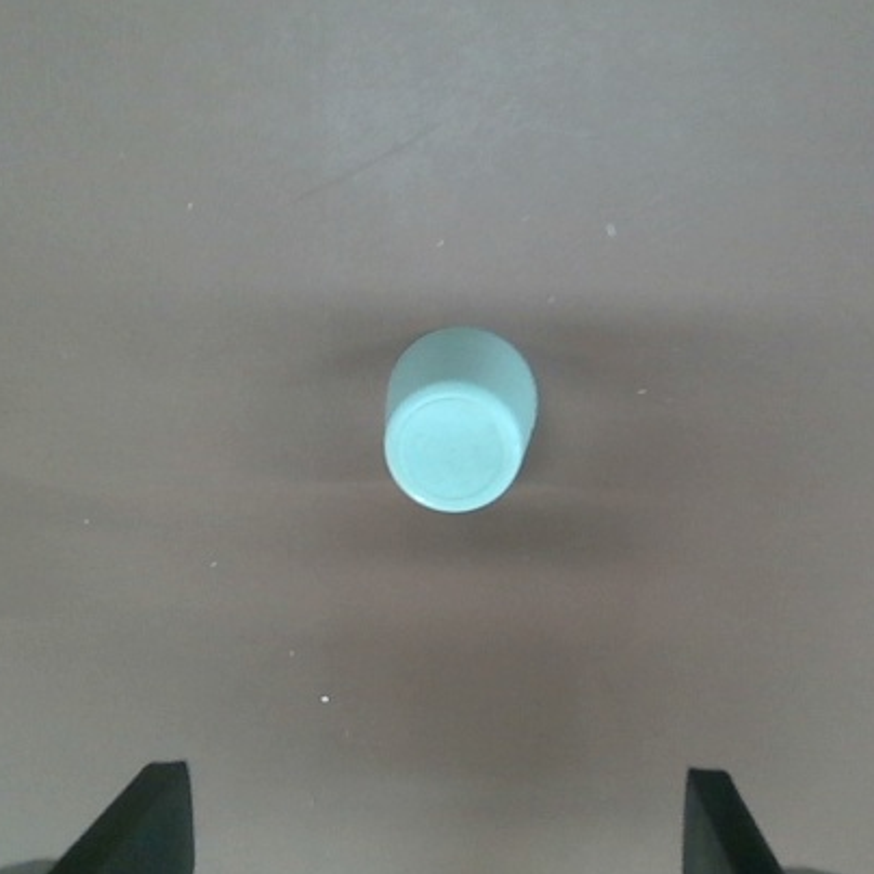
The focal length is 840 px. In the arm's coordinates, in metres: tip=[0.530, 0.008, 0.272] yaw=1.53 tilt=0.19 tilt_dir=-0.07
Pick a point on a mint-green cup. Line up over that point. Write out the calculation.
Mint-green cup: pixel (459, 420)
Going straight down, the gripper lands at: (472, 488)
Error right in the image ~ -0.004 m
Error up in the image ~ 0.029 m
Image right, in the arm's axes = (cos(yaw), sin(yaw)) = (cos(1.53), sin(1.53)) = (0.041, 0.999)
Image up, in the arm's axes = (-sin(yaw), cos(yaw)) = (-0.999, 0.041)
Move = error right * image right + error up * image up = -0.004 * (0.041, 0.999) + 0.029 * (-0.999, 0.041) = (-0.029, -0.003) m
New position = tip + move = (0.530, 0.008) + (-0.029, -0.003) = (0.501, 0.005) m
Length of the move = sqrt((-0.029)**2 + (-0.003)**2) = 0.029 m
Lined up before the move (within 0.02 m)? 0.029 >= 0.02, so no
